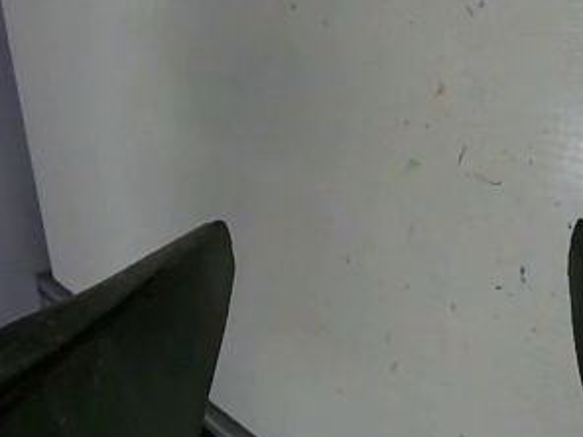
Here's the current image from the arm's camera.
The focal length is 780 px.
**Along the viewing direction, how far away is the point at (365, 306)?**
It's 15.3 inches away.

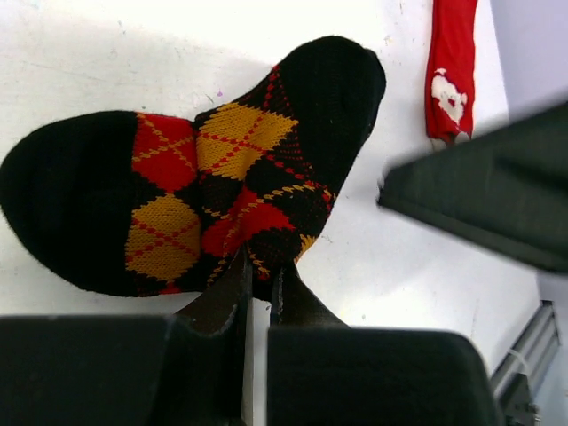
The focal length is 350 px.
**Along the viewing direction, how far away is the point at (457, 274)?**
It's 13.0 inches away.

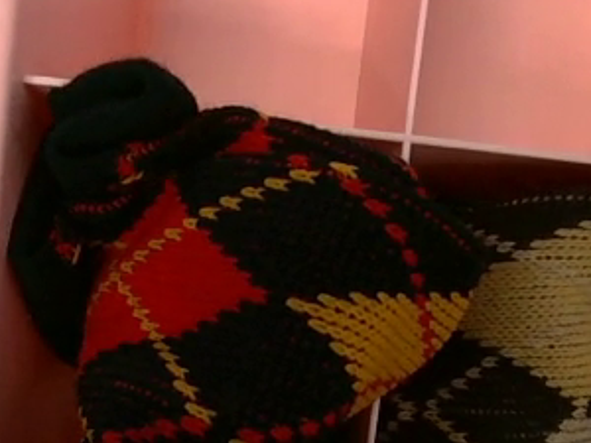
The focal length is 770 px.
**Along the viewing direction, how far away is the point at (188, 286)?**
It's 3.9 inches away.

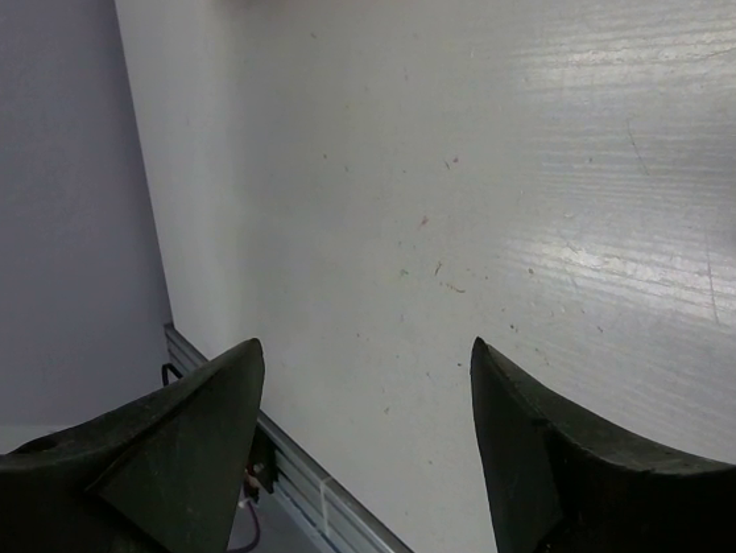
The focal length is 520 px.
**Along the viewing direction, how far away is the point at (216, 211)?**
It's 22.0 inches away.

